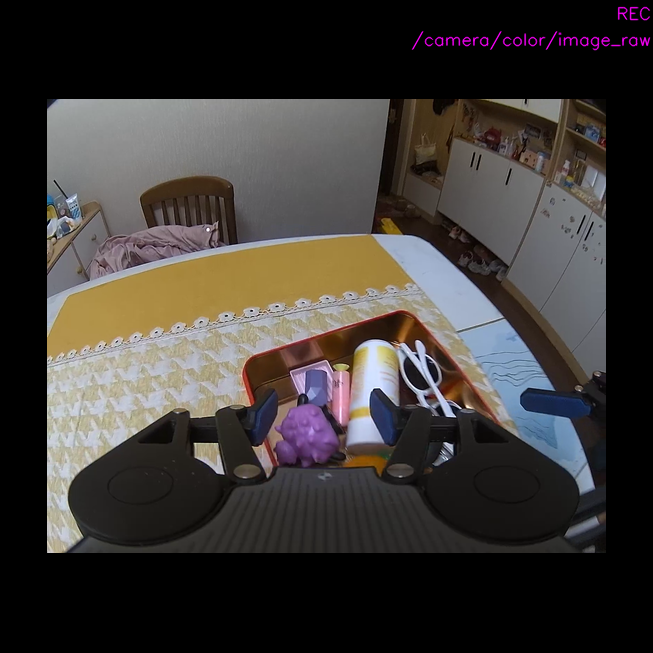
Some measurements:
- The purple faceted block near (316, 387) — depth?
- 243 mm.
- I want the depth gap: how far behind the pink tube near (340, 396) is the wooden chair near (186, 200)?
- 603 mm.
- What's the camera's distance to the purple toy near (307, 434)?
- 193 mm.
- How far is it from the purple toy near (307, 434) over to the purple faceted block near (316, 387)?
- 58 mm.
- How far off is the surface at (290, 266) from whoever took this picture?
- 415 mm.
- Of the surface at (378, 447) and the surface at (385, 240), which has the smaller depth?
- The surface at (378, 447).
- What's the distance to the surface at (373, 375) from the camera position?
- 227 mm.
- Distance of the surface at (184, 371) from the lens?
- 274 mm.
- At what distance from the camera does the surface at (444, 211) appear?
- 2130 mm.
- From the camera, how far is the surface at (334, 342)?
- 259 mm.
